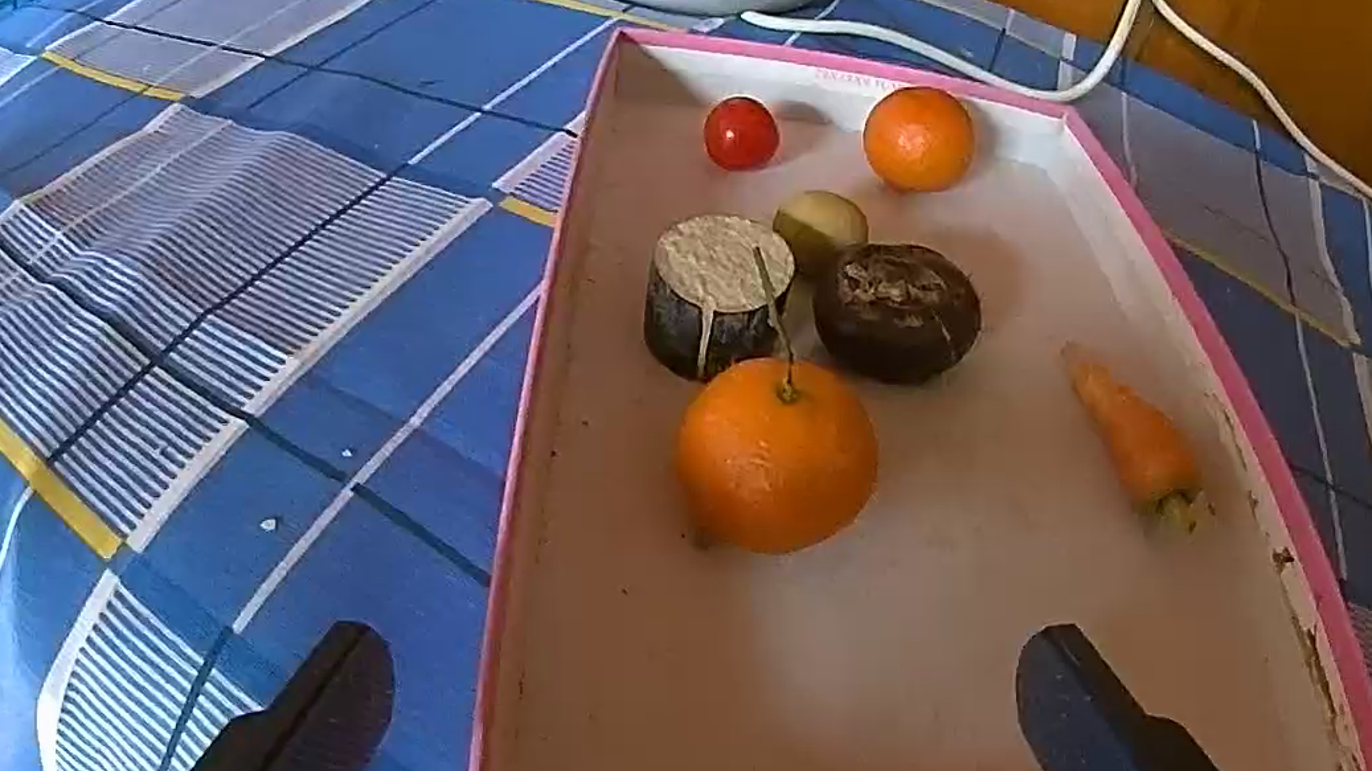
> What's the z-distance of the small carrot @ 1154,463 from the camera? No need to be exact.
It's about 19 cm away.
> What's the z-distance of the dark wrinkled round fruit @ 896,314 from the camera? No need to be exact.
It's about 20 cm away.
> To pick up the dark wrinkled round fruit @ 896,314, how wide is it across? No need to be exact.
roughly 4 cm
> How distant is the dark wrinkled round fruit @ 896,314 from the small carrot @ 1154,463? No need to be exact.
8 cm
